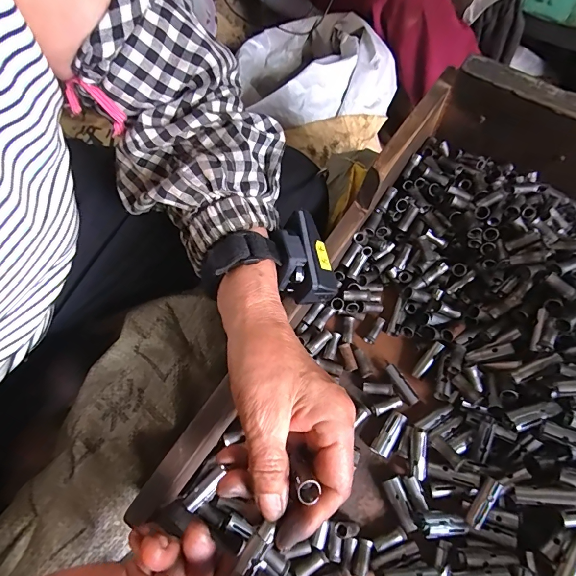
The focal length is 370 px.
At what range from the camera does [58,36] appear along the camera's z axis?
9.01 inches

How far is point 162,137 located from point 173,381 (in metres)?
0.20

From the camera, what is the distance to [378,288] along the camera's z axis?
14.05 inches

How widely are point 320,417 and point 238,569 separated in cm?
9.2

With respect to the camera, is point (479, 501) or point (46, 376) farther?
point (46, 376)

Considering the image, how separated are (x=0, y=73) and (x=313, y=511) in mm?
298

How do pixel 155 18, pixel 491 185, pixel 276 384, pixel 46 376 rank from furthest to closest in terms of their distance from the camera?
pixel 46 376 > pixel 491 185 > pixel 155 18 > pixel 276 384

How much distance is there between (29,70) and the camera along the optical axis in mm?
225

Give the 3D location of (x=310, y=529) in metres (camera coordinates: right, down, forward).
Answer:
(0.012, 0.127, 0.195)

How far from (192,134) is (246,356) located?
187 mm

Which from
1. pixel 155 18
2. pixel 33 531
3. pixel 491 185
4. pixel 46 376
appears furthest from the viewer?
pixel 46 376

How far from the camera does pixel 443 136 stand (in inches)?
15.44

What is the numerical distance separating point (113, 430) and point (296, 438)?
0.18 meters

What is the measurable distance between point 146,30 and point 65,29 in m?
0.05

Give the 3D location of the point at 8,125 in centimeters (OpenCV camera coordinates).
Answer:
(-17.3, -10.1, 23.0)

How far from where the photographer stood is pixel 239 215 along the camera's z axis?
0.26 metres

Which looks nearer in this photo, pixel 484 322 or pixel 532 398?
pixel 532 398

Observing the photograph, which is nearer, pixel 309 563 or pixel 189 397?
pixel 309 563

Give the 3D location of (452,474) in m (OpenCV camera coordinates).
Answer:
(0.126, 0.144, 0.285)

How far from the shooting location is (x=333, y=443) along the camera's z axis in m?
0.20

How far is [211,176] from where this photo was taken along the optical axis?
10.31 inches

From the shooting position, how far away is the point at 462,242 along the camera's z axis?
0.34 m

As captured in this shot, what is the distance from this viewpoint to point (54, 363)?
21.25 inches
